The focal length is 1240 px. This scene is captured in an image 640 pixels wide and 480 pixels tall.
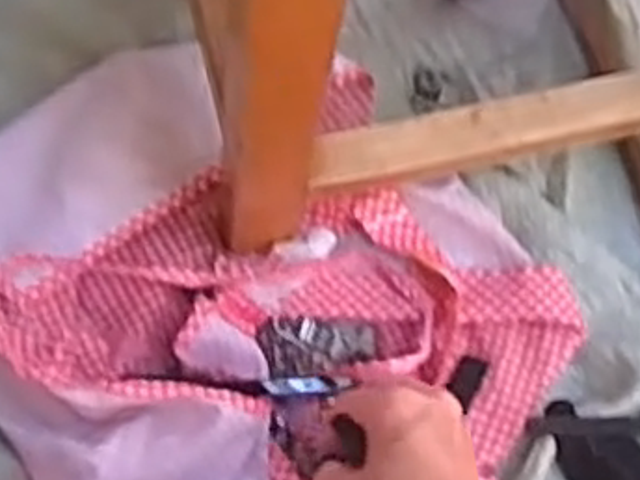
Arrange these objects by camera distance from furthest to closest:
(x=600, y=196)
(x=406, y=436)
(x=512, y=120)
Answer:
(x=600, y=196), (x=512, y=120), (x=406, y=436)

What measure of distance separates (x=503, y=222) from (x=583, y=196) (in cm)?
5.4

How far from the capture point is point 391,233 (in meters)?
0.72

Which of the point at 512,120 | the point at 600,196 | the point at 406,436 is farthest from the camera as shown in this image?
the point at 600,196

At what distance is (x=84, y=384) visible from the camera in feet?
2.10

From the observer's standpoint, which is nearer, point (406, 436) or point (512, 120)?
point (406, 436)

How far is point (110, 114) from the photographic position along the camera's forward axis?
700 millimetres

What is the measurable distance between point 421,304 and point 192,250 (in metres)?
0.14

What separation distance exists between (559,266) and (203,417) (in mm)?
230

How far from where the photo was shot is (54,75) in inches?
29.48

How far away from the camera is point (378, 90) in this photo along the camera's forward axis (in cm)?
75.8

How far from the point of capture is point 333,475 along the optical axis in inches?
24.46

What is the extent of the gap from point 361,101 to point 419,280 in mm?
110

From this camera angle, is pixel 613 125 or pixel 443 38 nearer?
pixel 613 125

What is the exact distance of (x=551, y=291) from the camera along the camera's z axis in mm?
722

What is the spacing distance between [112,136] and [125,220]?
1.91 inches

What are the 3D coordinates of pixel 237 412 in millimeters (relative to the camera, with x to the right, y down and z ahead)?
(-44, 91, 654)

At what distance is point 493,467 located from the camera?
69.7 centimetres

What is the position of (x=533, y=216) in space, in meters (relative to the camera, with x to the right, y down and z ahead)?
(0.124, -0.013, 0.737)

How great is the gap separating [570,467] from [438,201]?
16.8cm

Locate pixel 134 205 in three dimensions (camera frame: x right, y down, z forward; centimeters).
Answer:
(-10.7, -2.0, 71.0)

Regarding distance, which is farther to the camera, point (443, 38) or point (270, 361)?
point (443, 38)

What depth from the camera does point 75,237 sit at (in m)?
0.70
